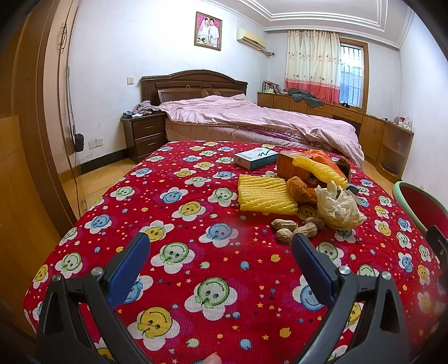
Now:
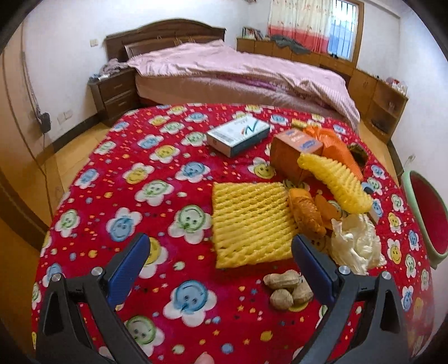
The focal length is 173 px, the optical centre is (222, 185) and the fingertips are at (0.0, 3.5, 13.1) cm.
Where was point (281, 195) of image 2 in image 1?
[283, 183]
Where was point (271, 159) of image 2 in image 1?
[278, 171]
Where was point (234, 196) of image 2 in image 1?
[251, 181]
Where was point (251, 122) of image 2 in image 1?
[264, 150]
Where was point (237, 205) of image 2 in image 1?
[253, 185]
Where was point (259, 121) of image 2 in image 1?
[271, 150]
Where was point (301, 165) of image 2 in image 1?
[295, 163]
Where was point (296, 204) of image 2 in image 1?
[291, 182]
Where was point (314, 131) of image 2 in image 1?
[307, 152]
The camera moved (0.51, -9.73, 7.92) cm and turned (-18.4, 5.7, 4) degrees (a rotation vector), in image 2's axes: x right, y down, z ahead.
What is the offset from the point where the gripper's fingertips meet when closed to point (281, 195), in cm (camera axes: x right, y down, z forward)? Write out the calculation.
In image 1: (283, 183)
Lens distortion: small
With the camera's turn undone = (283, 183) rotated by (18.4, -5.7, -4) degrees = (265, 122)
Disparity in y = 122 - 195 = -73 px
Pixels from centre = 122 - 185 = -63 px
Depth = (focal length * move down - pixels from centre * move ahead) / disparity = (173 * (-9.73) - (-63) * 7.92) / (-73) = (-1683.29 - (-498.96)) / (-73) = -1184.33 / (-73) = 16.2 cm
Right of the camera ≈ 5.9 cm
Down from the camera ≈ 1.0 cm
From the fingertips = (right, down, depth) - fingertips = (5.9, 1.0, 16.2) - (0.0, 3.5, 13.1) = (5.9, -2.5, 3.1) cm
Between the fingers? no
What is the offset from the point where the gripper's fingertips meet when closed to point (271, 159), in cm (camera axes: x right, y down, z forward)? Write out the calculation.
In image 1: (278, 171)
Lens distortion: small
With the camera's turn undone = (278, 171) rotated by (18.4, -5.7, -4) degrees = (260, 109)
Disparity in y = 109 - 159 = -50 px
Pixels from centre = 109 - 185 = -76 px
Depth = (focal length * move down - pixels from centre * move ahead) / disparity = (173 * (-9.73) - (-76) * 7.92) / (-50) = (-1683.29 - (-601.92)) / (-50) = -1081.37 / (-50) = 21.6 cm
Right of the camera ≈ 6.5 cm
Down from the camera ≈ -3.4 cm
From the fingertips = (right, down, depth) - fingertips = (6.5, -3.4, 21.6) - (0.0, 3.5, 13.1) = (6.5, -6.9, 8.5) cm
Between the fingers? no
